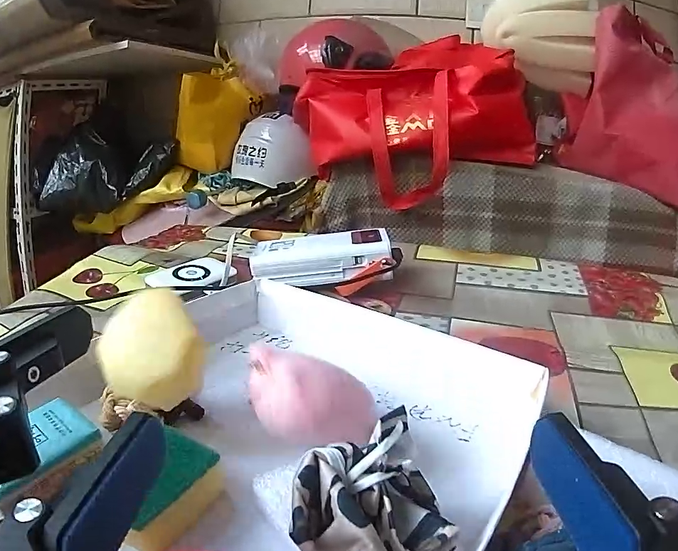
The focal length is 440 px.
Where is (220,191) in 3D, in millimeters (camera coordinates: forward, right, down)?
(884, -248, -177)

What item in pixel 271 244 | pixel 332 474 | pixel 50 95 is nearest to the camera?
pixel 332 474

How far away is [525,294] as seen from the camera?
454 mm

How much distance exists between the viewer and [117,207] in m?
0.924

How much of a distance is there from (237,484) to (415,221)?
1.901 ft

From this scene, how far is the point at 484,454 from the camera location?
22.9 centimetres

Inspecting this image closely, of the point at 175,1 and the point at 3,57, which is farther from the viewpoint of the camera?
the point at 175,1

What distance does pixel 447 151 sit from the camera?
622 millimetres

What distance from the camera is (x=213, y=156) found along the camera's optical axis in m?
0.902

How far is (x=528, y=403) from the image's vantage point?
0.774 feet

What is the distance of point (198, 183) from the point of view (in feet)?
3.130

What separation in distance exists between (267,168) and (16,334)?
30.81 inches

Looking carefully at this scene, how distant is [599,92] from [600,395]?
516 mm

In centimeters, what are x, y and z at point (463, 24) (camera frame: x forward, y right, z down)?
(88.3, 28.8, -59.2)

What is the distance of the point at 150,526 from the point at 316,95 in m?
0.712

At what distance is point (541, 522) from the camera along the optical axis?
0.164 meters

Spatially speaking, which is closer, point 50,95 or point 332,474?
point 332,474

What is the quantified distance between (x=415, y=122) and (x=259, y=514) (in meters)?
0.607

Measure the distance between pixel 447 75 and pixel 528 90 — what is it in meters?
0.229

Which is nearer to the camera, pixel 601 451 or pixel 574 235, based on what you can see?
pixel 601 451

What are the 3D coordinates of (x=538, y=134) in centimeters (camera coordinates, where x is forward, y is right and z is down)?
(77.0, 39.0, -27.9)

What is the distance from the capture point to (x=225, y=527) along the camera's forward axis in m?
0.174

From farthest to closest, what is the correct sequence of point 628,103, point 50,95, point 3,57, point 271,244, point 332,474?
point 50,95 → point 3,57 → point 628,103 → point 271,244 → point 332,474
